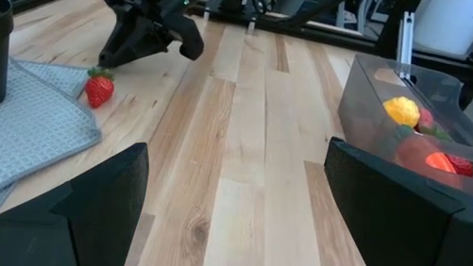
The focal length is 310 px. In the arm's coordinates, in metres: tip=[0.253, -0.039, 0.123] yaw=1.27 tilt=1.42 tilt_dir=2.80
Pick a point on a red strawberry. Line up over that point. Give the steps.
Red strawberry: at (463, 164)
Where the gripper would land: below the picture
Error right in the picture ≈ 0.236 m
Error up in the picture ≈ 0.120 m
Picture right, in the arm's axes = (cos(yaw), sin(yaw)) = (cos(1.27), sin(1.27)) = (0.296, 0.955)
Picture up, in the arm's axes = (-sin(yaw), cos(yaw)) = (-0.955, 0.296)
Move = error right × picture right + error up × picture up = 0.236 × (0.296, 0.955) + 0.120 × (-0.955, 0.296) = (-0.045, 0.261) m
Goal = tip + move = (0.253, -0.039) + (-0.045, 0.261) = (0.208, 0.222) m
Length of the move = √((-0.045)² + 0.261²) = 0.265 m
Already lined up (within 0.02 m)? 0.265 ≥ 0.02, so no
